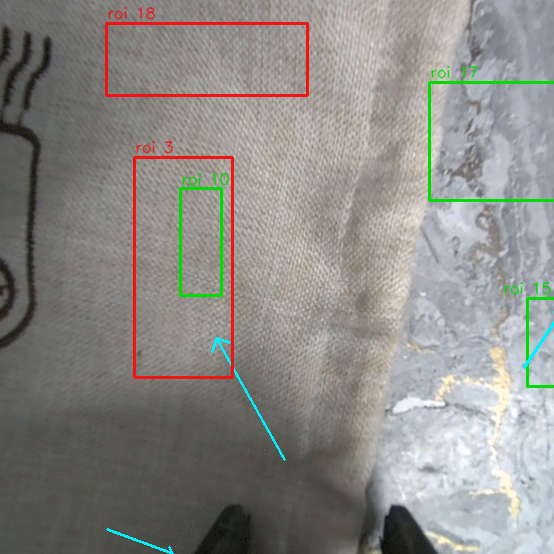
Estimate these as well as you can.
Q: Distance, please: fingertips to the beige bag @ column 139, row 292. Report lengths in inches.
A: 2.8 inches
